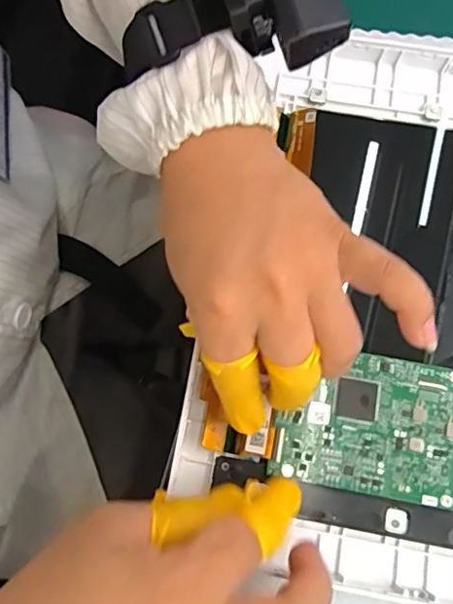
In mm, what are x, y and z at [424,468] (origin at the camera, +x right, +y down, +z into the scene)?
(99, 83, 277)

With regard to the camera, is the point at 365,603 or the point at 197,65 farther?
the point at 365,603

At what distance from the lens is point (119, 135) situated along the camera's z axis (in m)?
0.254

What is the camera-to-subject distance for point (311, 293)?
0.723 feet

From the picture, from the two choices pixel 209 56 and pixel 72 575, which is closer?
pixel 72 575

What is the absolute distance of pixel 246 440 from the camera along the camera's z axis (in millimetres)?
279

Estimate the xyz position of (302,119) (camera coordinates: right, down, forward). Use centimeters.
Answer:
(4.5, -10.8, 32.2)

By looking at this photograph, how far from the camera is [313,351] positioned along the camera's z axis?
0.735ft

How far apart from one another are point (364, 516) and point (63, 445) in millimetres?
267

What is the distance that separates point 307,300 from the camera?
0.723 feet

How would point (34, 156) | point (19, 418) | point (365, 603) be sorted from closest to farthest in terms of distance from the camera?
point (365, 603), point (34, 156), point (19, 418)

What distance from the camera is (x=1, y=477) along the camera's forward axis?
43.0 cm

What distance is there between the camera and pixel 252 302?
213 mm

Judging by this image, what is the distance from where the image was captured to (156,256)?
517 mm

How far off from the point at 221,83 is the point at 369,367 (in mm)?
160

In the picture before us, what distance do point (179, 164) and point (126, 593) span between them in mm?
170

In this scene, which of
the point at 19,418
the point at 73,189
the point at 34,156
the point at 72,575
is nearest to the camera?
the point at 72,575

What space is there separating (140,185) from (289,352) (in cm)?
36.0

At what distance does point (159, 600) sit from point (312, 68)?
0.302 metres

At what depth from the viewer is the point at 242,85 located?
233 mm

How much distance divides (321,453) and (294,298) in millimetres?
102

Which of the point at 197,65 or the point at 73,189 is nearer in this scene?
the point at 197,65

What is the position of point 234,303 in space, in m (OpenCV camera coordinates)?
(0.003, 0.001, 0.212)
